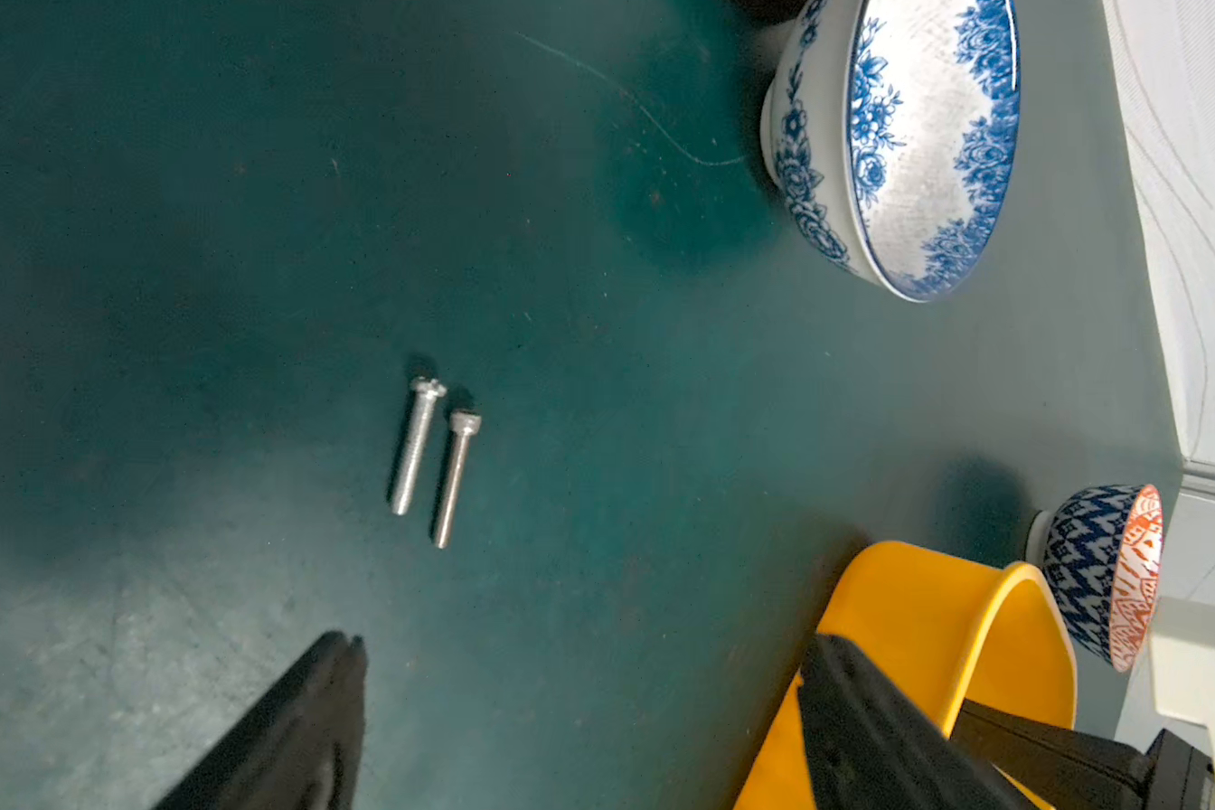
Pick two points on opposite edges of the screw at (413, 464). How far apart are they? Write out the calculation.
Physical size ≈ 3.3 cm
Edge pixels: (405, 513), (430, 378)
Apparent size = √((430 - 405)² + (513 - 378)²) = 137 px
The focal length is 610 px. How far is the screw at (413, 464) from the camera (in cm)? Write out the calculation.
Depth = focal length × physical size / apparent size = 610 × 3.3 / 137 = 14.7 cm
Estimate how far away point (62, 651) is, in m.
0.117
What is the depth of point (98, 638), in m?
0.121
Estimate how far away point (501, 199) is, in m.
0.165
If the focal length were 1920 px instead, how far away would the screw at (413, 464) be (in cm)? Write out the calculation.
Depth = focal length × physical size / apparent size = 1920 × 3.3 / 137 = 46.2 cm
